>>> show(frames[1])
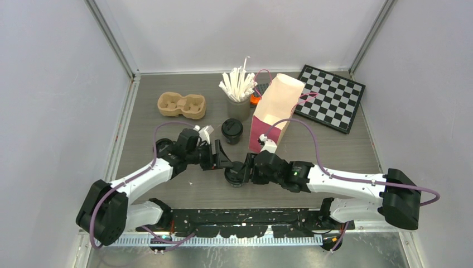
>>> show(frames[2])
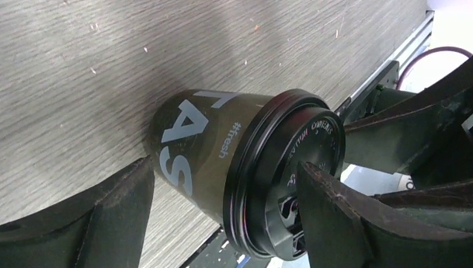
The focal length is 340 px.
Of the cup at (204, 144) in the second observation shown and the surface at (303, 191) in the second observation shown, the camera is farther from the cup at (204, 144) in the second observation shown.
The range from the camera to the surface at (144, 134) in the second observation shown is 21.2 cm.
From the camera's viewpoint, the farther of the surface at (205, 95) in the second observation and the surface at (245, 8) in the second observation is the surface at (245, 8) in the second observation.
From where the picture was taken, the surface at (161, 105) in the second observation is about 21.7 cm away.
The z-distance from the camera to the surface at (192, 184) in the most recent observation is 17.3 cm.
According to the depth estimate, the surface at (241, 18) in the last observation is 25.3 cm from the camera.
